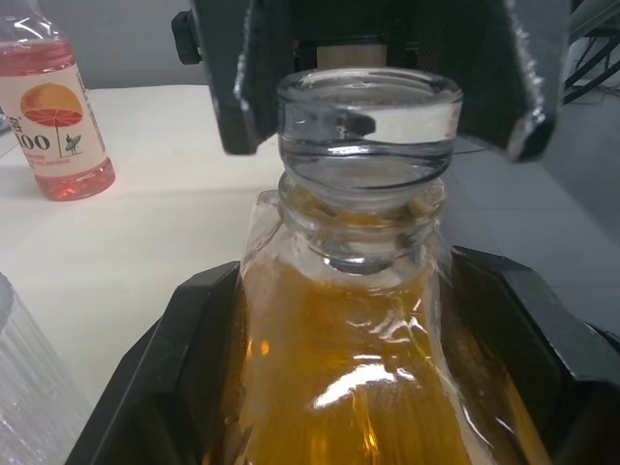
**Question:** Give me the depth of point (368, 344).
**Answer:** 7.2cm

**Question:** Point (437, 150) — depth?
**Answer:** 6.2cm

**Question:** What's the distance from my viewpoint to point (419, 402)?
**Answer:** 6.6cm

**Question:** Would you say point (234, 344) lies more than 4.2cm from where the camera is?
**Answer:** yes

**Question:** Find the depth of point (317, 194).
**Answer:** 6.9cm

**Question:** Need depth of point (493, 428) from the camera.
**Answer:** 6.5cm

**Question:** Can you measure point (437, 150) to point (419, 402)?
**Answer:** 4.3cm

**Question:** What's the distance to point (545, 304) from the camera position?
**Answer:** 6.5cm

